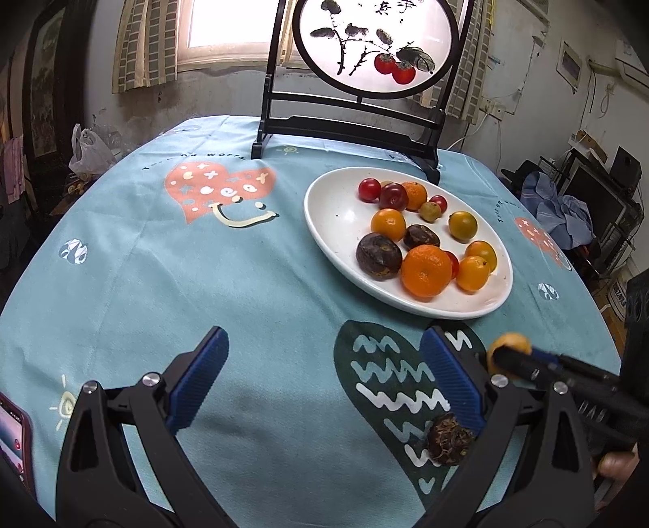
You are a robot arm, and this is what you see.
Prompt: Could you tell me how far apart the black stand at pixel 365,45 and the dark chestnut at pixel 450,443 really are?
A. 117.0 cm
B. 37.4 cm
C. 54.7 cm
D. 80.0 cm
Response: C

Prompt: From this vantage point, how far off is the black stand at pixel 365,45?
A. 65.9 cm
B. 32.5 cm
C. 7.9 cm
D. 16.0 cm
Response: B

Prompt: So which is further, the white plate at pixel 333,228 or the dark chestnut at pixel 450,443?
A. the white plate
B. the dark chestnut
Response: A

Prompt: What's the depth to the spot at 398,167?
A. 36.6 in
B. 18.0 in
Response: B

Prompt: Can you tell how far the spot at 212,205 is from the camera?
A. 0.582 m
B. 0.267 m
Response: B

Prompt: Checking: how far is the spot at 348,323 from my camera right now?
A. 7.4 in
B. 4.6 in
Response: A

